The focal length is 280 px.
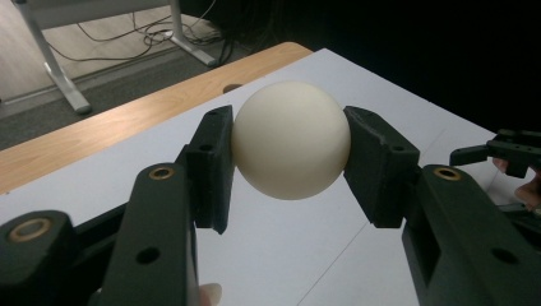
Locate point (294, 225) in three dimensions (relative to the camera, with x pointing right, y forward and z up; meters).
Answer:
(0.027, 0.314, -0.082)

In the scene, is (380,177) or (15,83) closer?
(380,177)

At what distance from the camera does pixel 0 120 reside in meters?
1.317

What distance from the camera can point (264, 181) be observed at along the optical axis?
0.327ft

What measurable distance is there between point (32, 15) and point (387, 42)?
1.669 meters

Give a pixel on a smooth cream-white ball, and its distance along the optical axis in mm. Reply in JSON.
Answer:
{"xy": [290, 138], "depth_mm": 97}

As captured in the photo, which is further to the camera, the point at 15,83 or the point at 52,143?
the point at 15,83

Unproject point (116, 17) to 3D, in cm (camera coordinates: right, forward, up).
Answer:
(-124.9, 223.3, 110.7)

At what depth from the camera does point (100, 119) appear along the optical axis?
432 mm

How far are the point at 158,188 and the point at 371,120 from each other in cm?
7.4

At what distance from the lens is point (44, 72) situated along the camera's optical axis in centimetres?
162.5

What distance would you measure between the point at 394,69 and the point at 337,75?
0.780 metres

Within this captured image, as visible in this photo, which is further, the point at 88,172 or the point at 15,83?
the point at 15,83

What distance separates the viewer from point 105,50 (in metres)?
1.859

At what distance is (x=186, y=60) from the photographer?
1876mm

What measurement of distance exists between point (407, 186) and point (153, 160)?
1.102 ft

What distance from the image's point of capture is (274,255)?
0.288m

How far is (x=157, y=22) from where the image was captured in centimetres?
221.1
